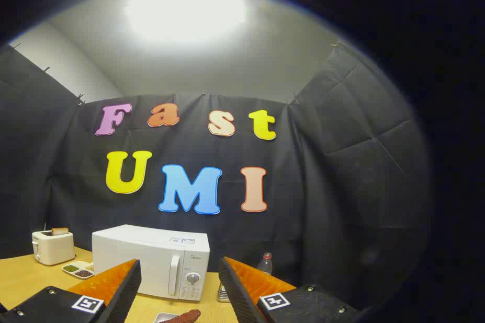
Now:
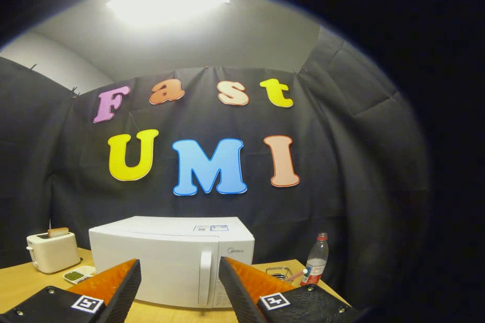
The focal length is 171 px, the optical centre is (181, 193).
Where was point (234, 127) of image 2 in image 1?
[217, 156]
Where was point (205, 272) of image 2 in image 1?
[173, 271]
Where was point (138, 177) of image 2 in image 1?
[130, 192]
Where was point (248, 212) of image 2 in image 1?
[219, 230]
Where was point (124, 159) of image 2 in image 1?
[119, 174]
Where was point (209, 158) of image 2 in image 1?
[191, 183]
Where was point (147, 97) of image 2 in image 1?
[146, 118]
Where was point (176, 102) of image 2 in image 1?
[170, 127]
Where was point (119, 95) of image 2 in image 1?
[121, 112]
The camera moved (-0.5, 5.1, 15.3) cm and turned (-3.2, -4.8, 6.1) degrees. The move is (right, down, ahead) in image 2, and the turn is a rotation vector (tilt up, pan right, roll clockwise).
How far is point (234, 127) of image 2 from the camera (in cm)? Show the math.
Match in image 1: (217, 156)
Lens distortion: too large to triangulate
Depth ~ 73.0 cm
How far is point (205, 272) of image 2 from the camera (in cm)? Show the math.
Match in image 1: (173, 271)
Lens distortion: too large to triangulate
Depth ~ 28.3 cm
